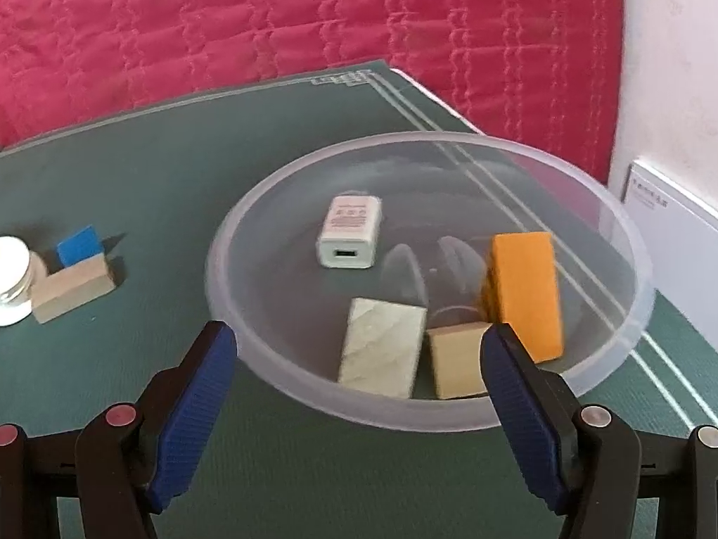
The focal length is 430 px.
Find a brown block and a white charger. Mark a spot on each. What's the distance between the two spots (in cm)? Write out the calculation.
Brown block: at (79, 284), depth ≈ 22.5 cm
White charger: at (348, 240), depth ≈ 23.3 cm
Offset in the image plane ≈ 16.9 cm
Depth offset = 23.3 − 22.5 = 0.8 cm
Straight-line distance = √(offset in the image plane² + depth offset²) = √(16.9² + 0.8²) = 16.9 cm
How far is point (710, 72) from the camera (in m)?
0.529
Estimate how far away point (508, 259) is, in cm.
18.2
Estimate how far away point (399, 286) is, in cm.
22.6
